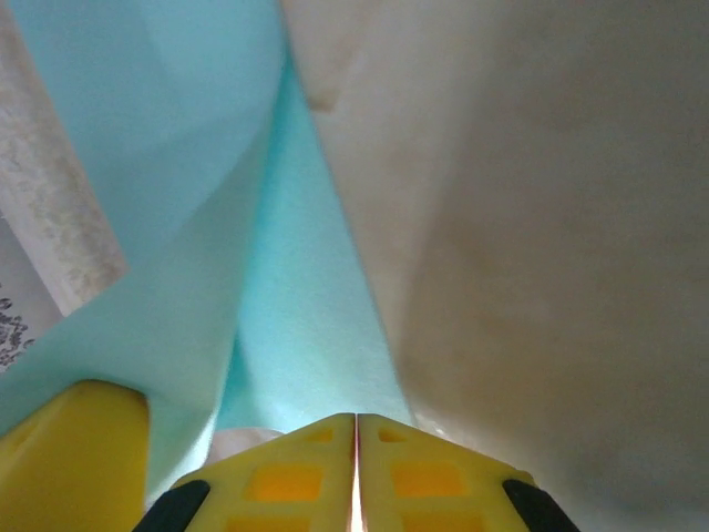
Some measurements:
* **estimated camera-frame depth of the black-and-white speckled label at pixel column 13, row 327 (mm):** 521
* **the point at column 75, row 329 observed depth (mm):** 81
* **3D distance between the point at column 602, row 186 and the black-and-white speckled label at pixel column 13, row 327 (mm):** 652
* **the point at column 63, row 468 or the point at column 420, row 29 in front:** point at column 420, row 29
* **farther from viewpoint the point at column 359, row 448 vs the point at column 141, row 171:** point at column 141, row 171
